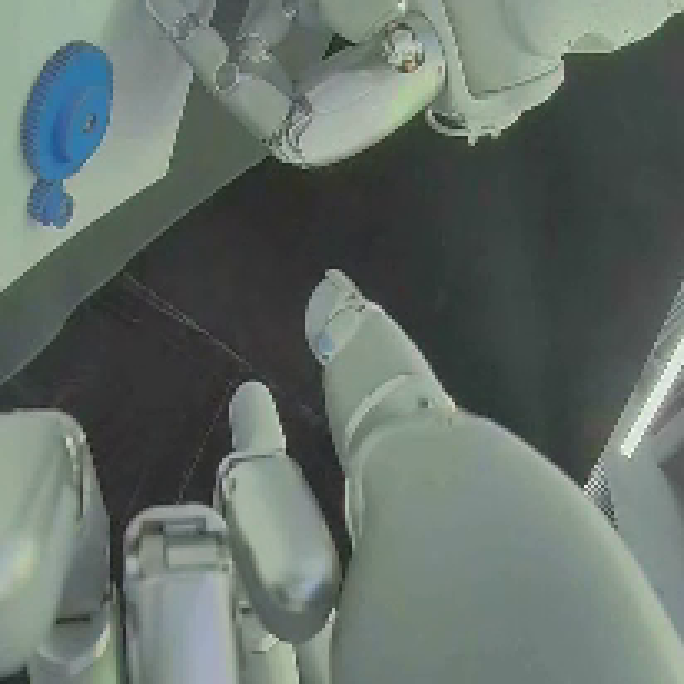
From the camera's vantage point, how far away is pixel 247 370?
0.99m

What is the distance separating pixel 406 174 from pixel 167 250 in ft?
1.66

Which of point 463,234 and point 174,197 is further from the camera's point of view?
point 463,234

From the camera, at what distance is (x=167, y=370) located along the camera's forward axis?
93.7 cm

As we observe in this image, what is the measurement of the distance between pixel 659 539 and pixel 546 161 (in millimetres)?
1940

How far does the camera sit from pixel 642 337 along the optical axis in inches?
41.42

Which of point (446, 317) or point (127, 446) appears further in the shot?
point (446, 317)

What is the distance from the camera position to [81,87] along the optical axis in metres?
0.21

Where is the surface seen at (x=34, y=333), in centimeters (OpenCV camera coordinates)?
(-22.1, -1.5, 28.7)

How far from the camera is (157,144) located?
1.183 feet

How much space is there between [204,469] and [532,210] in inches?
32.41

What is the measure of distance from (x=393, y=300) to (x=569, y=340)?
1.531 feet

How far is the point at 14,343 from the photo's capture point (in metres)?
0.27

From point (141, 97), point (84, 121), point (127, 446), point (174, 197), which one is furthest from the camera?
point (127, 446)

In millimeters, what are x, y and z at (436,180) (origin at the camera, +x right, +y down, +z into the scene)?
(192, -276, 924)

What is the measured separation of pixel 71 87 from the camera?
0.664 ft

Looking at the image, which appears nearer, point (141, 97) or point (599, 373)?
point (141, 97)

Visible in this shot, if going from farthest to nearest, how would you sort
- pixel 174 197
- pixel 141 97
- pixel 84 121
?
pixel 174 197 > pixel 141 97 > pixel 84 121

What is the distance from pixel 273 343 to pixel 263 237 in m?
0.19

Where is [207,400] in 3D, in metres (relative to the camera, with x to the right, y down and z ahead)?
(-0.290, 0.094, 0.945)

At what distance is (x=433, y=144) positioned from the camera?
90.1cm

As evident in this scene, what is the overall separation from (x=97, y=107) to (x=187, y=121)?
186 millimetres

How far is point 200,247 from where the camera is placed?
92.3cm
